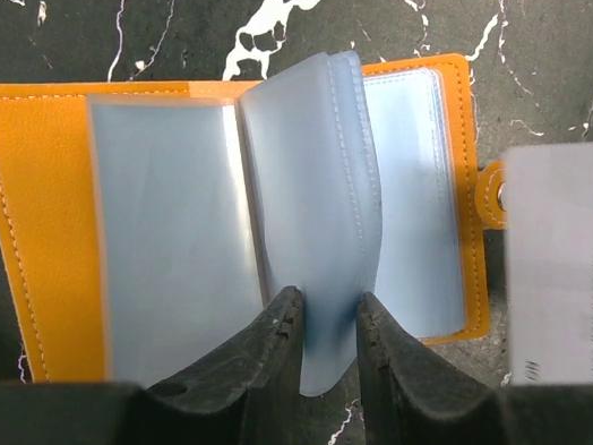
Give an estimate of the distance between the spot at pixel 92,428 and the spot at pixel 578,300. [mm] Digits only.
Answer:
103
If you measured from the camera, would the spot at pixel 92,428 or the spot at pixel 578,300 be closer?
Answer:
spot at pixel 92,428
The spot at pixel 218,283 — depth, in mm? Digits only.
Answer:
161
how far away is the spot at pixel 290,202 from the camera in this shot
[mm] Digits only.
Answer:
142
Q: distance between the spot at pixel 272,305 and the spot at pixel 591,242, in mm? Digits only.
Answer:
78
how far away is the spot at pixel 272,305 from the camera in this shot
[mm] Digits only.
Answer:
131
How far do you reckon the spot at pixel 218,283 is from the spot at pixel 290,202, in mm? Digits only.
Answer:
40
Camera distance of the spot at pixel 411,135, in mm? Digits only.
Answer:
168
